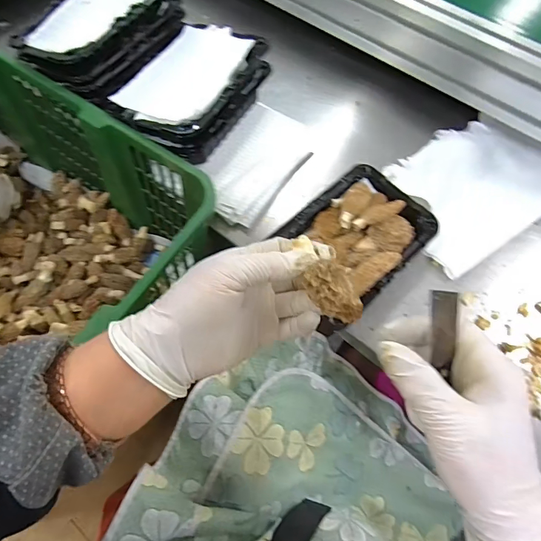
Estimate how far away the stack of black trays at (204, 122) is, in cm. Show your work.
Edge pixels: (262, 38), (169, 150)
Physical span ≈ 17.8 cm
Span in pixels = √((262 − 169)² + (150 − 38)²) = 146 px
Focal length ≈ 400 px
Distance = focal length × physical span ÷ span in pixels = 400 × 17.8 ÷ 146 = 48.8 cm
